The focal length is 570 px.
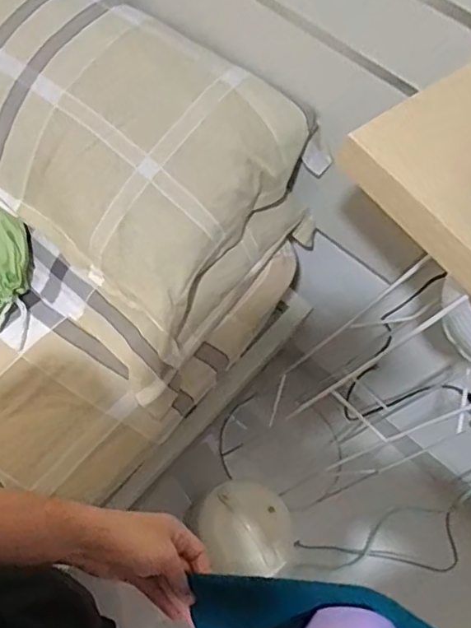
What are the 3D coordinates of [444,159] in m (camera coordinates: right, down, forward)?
(0.182, -0.141, 0.593)

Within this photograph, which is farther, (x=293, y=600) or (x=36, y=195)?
(x=36, y=195)

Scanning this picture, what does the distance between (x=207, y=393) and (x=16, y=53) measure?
2.160 feet

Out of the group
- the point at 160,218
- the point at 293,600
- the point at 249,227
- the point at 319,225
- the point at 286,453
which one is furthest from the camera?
the point at 286,453

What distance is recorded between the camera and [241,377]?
1.178 metres

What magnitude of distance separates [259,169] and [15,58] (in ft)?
1.329

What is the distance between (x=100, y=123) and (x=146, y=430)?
1.523 ft

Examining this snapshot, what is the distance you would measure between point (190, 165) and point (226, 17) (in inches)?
9.66

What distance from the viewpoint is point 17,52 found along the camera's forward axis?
834mm

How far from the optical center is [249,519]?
1212mm

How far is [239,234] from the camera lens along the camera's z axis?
2.933 ft

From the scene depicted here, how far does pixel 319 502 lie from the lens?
141.4 cm

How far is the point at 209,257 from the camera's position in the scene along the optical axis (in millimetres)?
861

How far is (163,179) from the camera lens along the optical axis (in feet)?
2.599

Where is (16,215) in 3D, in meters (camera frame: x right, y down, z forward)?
(-0.350, -0.160, 0.872)

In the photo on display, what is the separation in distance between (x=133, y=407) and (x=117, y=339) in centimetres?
11.3

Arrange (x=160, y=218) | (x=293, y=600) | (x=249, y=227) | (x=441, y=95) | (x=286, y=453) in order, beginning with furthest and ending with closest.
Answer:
1. (x=286, y=453)
2. (x=249, y=227)
3. (x=160, y=218)
4. (x=441, y=95)
5. (x=293, y=600)

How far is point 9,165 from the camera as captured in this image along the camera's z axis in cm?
84.7

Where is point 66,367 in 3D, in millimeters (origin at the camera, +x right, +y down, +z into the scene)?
(-271, 85, 881)

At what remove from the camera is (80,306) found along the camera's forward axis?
2.993 ft

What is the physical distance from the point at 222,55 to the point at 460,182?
1.479 ft

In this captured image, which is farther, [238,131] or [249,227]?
[249,227]
